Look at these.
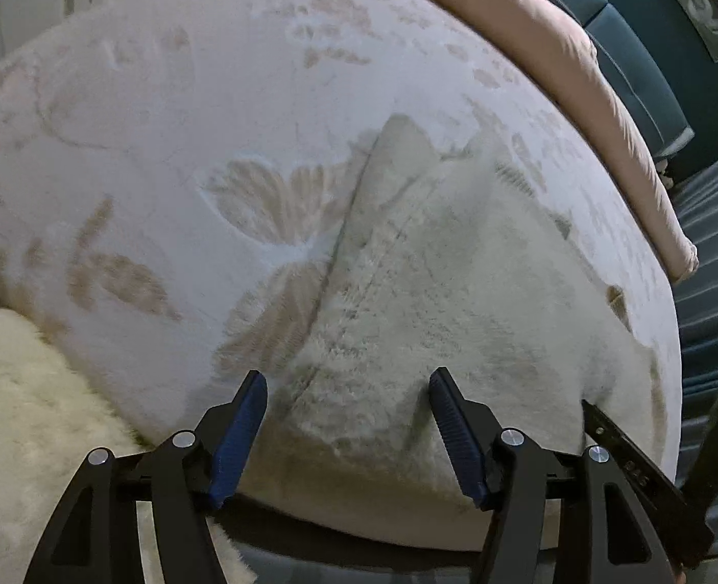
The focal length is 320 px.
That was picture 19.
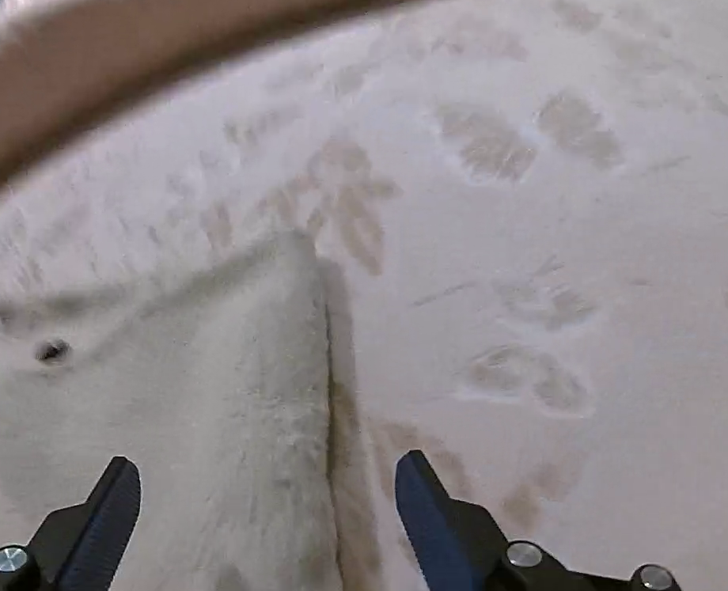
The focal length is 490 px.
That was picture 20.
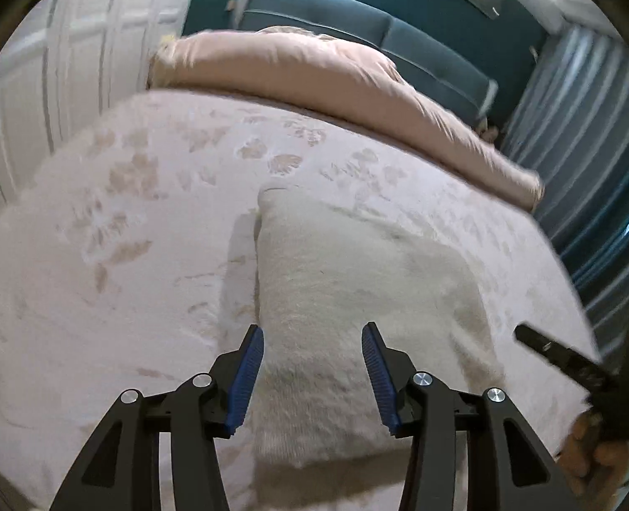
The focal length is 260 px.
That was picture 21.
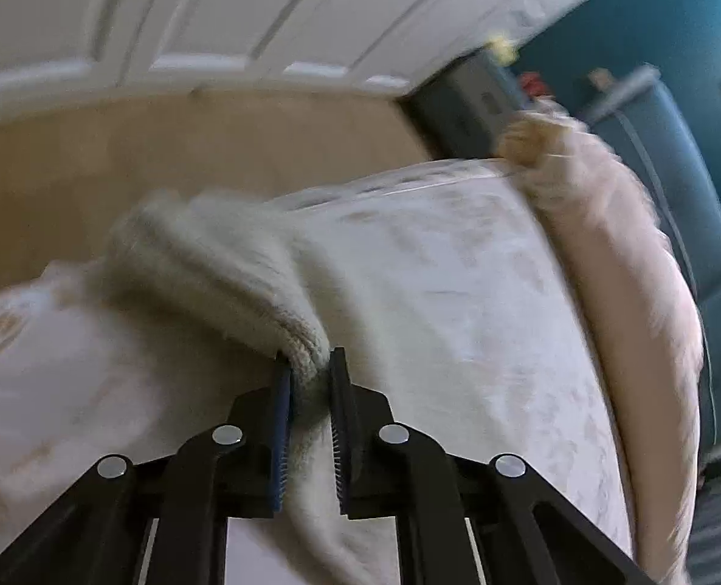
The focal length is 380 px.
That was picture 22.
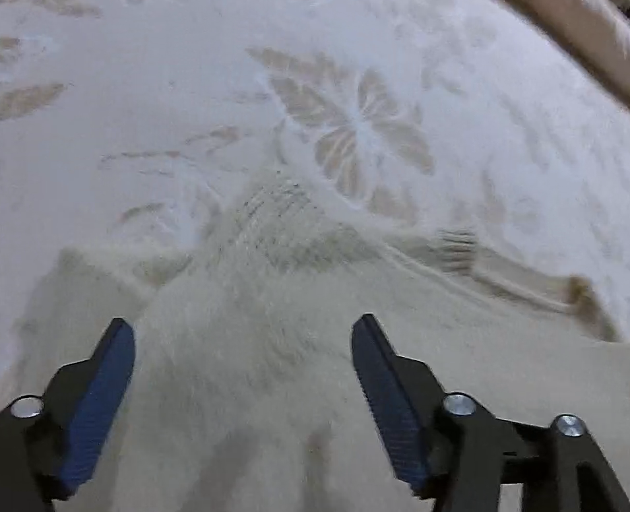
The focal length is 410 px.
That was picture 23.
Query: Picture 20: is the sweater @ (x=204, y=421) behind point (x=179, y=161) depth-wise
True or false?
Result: False
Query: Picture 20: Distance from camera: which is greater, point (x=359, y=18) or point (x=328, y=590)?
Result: Point (x=359, y=18)
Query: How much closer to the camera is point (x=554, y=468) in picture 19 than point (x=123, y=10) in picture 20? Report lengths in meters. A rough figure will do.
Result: 0.36 meters
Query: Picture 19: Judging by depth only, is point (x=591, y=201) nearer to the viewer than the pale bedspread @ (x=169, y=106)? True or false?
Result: False
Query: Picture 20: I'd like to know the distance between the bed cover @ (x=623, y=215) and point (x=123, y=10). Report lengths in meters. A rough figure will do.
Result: Roughly 0.52 meters
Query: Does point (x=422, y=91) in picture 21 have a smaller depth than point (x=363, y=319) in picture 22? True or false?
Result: False
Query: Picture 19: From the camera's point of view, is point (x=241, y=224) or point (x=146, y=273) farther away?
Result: Point (x=241, y=224)
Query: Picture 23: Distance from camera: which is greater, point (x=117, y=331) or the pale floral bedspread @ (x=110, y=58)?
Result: The pale floral bedspread @ (x=110, y=58)
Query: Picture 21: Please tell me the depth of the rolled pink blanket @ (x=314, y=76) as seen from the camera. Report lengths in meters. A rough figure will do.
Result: Roughly 0.60 meters
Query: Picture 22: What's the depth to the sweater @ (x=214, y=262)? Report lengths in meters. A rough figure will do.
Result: Roughly 0.12 meters
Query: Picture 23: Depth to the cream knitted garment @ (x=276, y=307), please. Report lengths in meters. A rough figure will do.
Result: Roughly 0.17 meters
